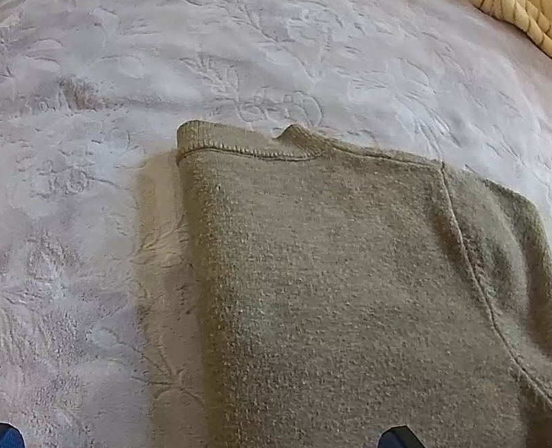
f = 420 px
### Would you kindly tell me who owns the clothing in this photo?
I'm sorry, but I can't tell who owns it from the photo.

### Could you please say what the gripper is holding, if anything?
Nothing, as far as can be seen.

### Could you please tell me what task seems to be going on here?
It looks like a garment is being folded on a soft, light-coloured surface.

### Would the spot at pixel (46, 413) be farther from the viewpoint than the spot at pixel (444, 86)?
No.

